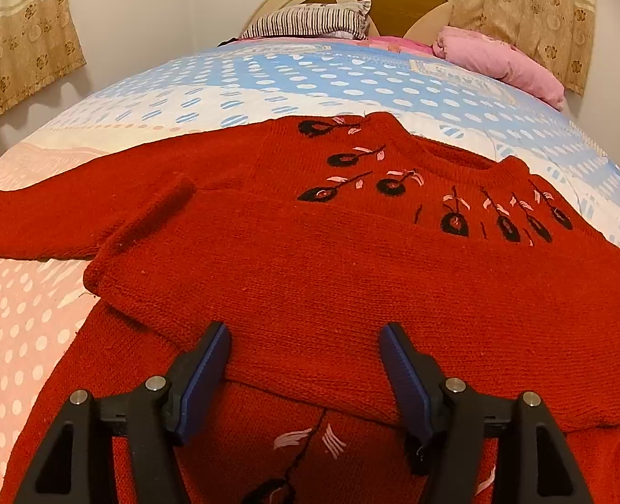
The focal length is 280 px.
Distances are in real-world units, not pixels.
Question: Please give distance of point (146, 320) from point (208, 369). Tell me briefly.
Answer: Straight-line distance, point (146, 320) to point (208, 369): 4.7 cm.

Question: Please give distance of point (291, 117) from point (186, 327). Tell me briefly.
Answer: Straight-line distance, point (291, 117) to point (186, 327): 21.4 cm.

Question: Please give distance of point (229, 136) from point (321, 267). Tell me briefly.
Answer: Straight-line distance, point (229, 136) to point (321, 267): 16.7 cm.

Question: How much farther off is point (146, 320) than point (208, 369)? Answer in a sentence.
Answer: The additional distance from the camera to point (146, 320), beyond point (208, 369), is 2.5 cm.

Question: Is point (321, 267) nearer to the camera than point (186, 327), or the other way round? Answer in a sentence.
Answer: Comparing point (186, 327) and point (321, 267), the smaller distance from the camera belongs to point (186, 327).

